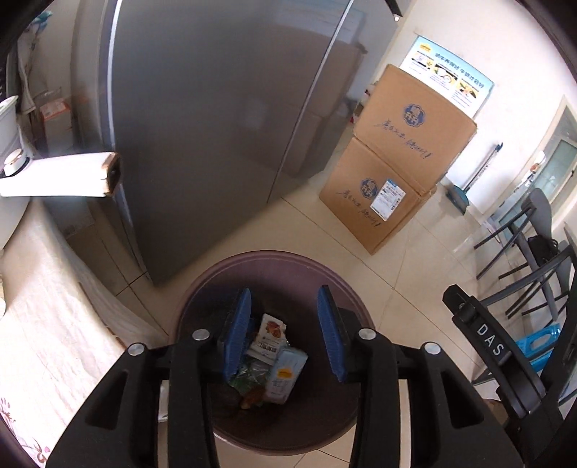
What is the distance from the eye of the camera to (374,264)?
775 mm

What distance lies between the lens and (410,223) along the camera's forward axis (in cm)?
105.7

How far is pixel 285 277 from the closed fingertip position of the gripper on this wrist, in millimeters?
198

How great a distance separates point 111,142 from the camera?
0.17 metres

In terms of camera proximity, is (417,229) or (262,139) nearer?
(262,139)

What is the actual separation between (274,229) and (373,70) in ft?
2.29

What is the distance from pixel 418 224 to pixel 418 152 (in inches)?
26.25

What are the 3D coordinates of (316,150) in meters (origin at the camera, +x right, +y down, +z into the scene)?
(0.113, -0.306, 0.724)

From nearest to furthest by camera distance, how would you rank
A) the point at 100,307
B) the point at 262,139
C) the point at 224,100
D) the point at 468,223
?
the point at 100,307, the point at 224,100, the point at 262,139, the point at 468,223

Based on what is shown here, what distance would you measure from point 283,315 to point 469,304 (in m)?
0.35

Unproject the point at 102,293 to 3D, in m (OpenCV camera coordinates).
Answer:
(-0.263, 0.081, 0.236)

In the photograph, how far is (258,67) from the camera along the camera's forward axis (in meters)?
0.26

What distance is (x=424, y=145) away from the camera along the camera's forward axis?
516mm

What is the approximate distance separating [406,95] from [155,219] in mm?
714

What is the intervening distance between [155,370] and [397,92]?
0.77 m

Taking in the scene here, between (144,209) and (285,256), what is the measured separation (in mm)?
218

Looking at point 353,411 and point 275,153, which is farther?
point 275,153

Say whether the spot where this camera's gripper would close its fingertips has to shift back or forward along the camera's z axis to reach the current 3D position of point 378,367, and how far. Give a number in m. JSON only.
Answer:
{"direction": "back", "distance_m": 0.076}

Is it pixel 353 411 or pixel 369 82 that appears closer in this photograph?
pixel 353 411

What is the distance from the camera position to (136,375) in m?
0.05

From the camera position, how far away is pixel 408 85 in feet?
1.52

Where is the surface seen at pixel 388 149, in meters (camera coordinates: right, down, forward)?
(0.331, -0.283, 0.608)

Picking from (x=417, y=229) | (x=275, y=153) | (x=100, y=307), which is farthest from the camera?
(x=417, y=229)

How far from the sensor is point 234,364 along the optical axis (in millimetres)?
74

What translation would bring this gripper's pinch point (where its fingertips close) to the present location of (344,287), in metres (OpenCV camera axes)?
(0.085, 0.034, 0.169)

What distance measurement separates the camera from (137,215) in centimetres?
27.2

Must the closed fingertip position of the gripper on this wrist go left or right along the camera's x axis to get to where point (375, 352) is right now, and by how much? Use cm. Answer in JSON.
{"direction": "right", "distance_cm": 3.0}
